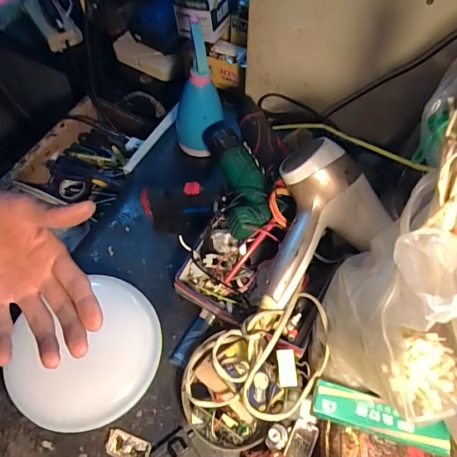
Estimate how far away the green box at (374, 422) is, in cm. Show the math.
Edge pixels: (313, 396), (449, 439)
True size ≈ 15.7 cm
Size in pixels = √((449 − 313)² + (439 − 396)²) = 143 px
Focal length ≈ 400 px
Distance = focal length × true size / size in pixels = 400 × 15.7 / 143 = 43.9 cm
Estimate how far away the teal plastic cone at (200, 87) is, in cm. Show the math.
Edge pixels: (199, 23), (182, 150)
True size ≈ 20.0 cm
Size in pixels = √((199 − 182)² + (150 − 23)²) = 128 px
Distance = focal length × true size / size in pixels = 400 × 20.0 / 128 = 62.5 cm
